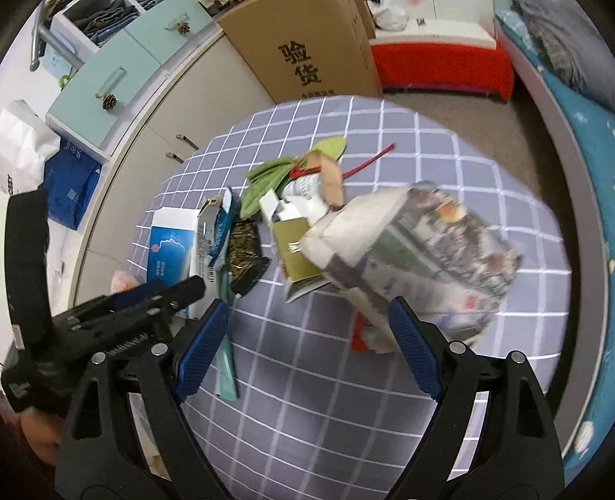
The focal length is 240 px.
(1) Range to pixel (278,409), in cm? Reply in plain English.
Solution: The distance from the camera to pixel (278,409) is 16.4 cm.
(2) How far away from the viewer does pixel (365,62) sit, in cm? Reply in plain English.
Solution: From where the picture was taken, pixel (365,62) is about 74.9 cm away.
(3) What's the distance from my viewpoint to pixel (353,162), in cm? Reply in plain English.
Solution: The camera is separated from pixel (353,162) by 22.3 cm.
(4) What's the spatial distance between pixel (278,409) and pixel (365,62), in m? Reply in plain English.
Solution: Pixel (278,409) and pixel (365,62) are 1.065 m apart.
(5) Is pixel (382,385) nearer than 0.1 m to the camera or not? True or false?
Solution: False
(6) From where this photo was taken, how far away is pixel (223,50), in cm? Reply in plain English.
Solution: The range from the camera to pixel (223,50) is 66.6 cm.
